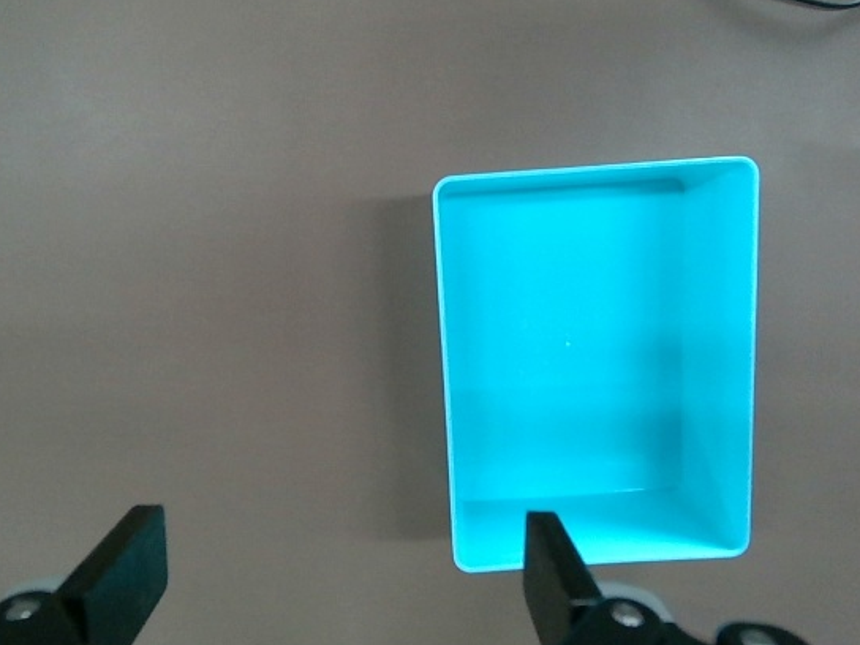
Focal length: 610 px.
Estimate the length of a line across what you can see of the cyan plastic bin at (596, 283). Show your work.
True size ≈ 25.7 cm
Opposite edges: (444, 373), (752, 356)
Size in the image = √((752 - 444)² + (373 - 356)²) = 308 px
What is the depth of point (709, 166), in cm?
46.2
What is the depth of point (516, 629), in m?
0.622
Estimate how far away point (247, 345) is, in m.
0.582
